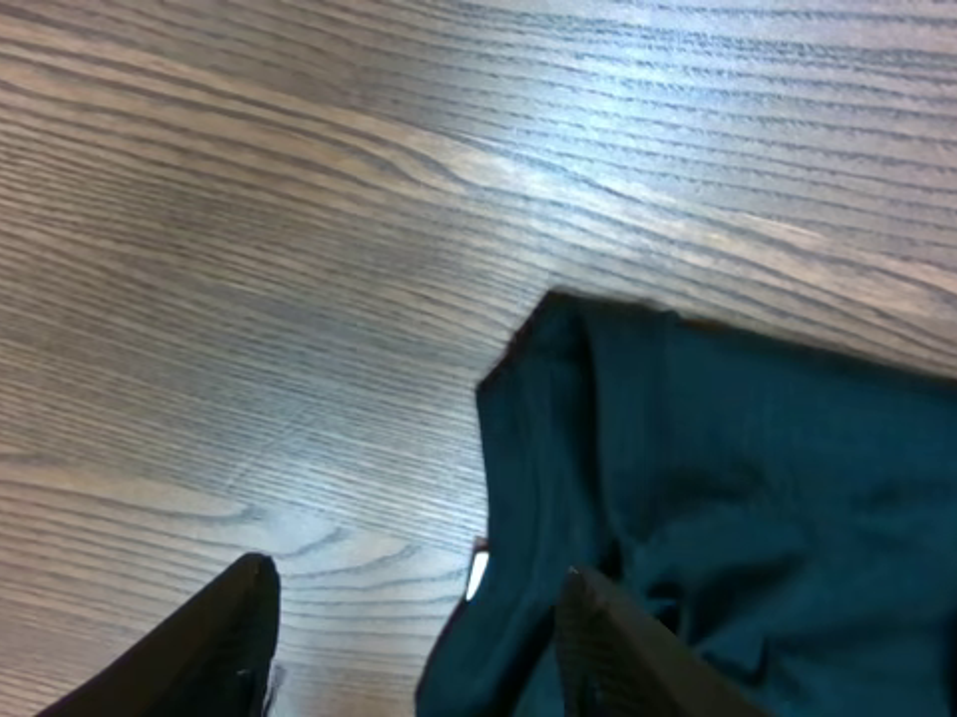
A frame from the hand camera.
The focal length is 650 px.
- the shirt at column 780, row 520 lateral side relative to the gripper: Right.
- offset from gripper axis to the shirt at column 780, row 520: Right 14.6 centimetres and down 10.3 centimetres.
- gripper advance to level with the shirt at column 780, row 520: 13.7 centimetres.
